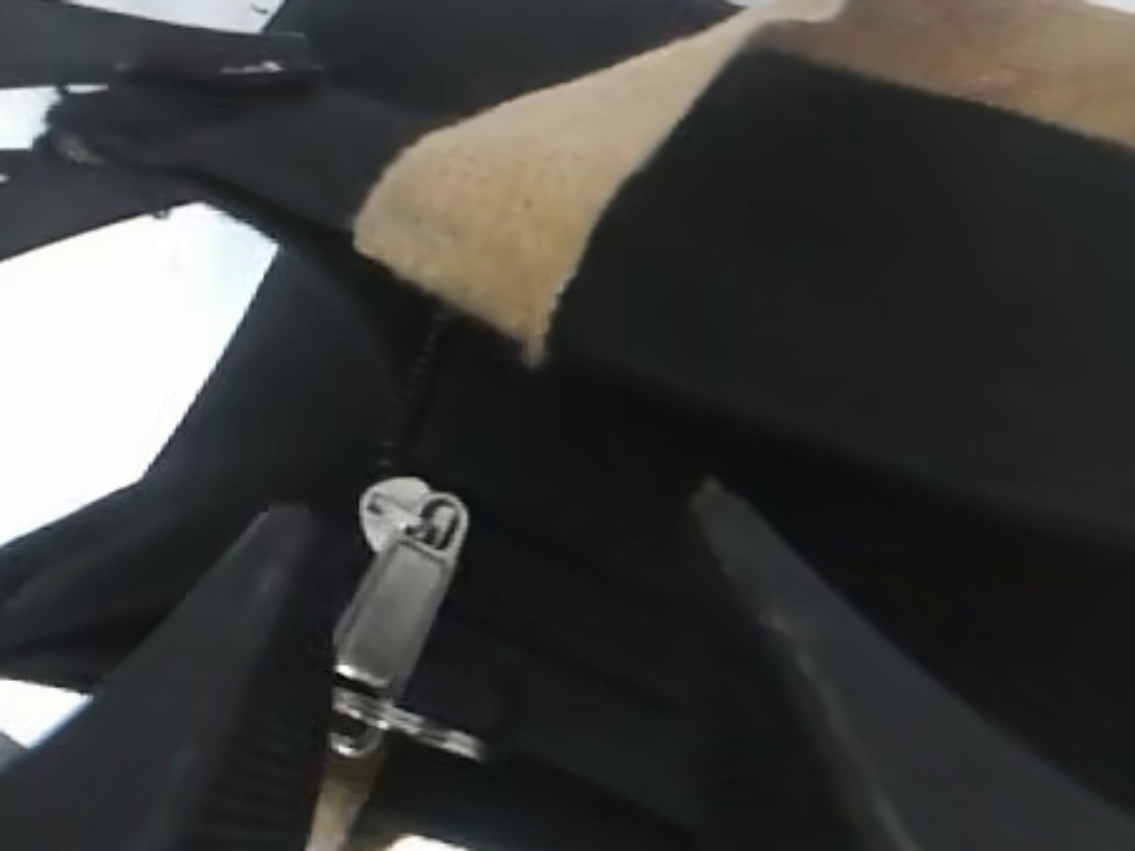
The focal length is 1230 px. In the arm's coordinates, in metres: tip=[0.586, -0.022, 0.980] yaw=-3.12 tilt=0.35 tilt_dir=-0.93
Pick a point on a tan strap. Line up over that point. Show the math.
Tan strap: pixel (485, 214)
Going straight down, the gripper lands at: (529, 556)
Gap right in the picture ≈ -0.006 m
Gap up in the picture ≈ 0.037 m
Picture right, in the arm's axes = (cos(yaw), sin(yaw)) = (cos(-3.12), sin(-3.12)) = (-1.000, -0.022)
Picture up, in the arm's axes = (-sin(yaw), cos(yaw)) = (0.022, -1.000)
Move = gap right × picture right + gap up × picture up = -0.006 × (-1.000, -0.022) + 0.037 × (0.022, -1.000) = (0.007, -0.037) m
Goal = tip + move = (0.586, -0.022) + (0.007, -0.037) = (0.593, -0.059) m
Distance to move = √(0.007² + (-0.037)²) = 0.038 m
Lined up before moving (within 0.02 m)? 0.038 ≥ 0.02, so no
